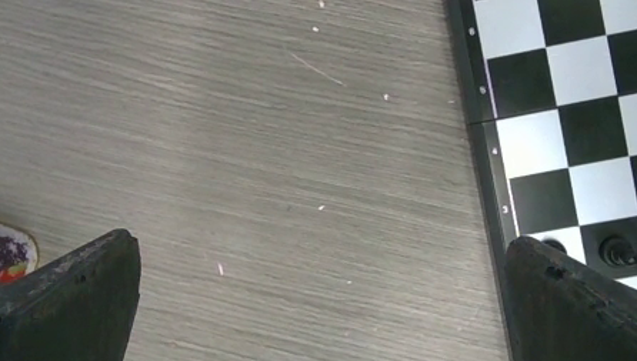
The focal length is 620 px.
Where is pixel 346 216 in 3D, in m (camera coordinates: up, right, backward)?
(-0.020, 0.016, -0.354)

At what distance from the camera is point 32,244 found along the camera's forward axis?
1.216ft

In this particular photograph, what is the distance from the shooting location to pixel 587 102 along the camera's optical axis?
0.320m

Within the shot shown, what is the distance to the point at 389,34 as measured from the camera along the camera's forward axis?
13.61 inches

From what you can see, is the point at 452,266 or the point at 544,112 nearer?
the point at 544,112

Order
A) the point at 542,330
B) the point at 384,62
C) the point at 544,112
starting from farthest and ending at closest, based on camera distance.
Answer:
1. the point at 384,62
2. the point at 544,112
3. the point at 542,330

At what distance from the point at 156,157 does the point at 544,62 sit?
224 mm

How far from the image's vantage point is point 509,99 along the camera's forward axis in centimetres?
32.5

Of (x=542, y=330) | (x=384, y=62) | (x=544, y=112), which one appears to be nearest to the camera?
(x=542, y=330)

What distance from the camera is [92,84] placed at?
1.206ft

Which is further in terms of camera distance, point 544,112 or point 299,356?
point 299,356

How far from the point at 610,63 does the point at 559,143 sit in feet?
0.161

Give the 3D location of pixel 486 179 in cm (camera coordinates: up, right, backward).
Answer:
(0.1, 9.0, -33.0)

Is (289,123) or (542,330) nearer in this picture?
(542,330)

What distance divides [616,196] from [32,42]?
344mm

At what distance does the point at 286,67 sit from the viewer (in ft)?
1.160

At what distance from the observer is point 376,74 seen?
34.8 cm

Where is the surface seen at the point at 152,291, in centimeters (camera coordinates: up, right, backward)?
(-6.6, -9.8, -36.9)

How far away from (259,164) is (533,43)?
165 millimetres

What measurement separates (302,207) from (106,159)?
0.395 ft

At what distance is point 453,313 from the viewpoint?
349mm

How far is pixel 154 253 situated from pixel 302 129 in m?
0.114

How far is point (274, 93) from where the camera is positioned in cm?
35.5
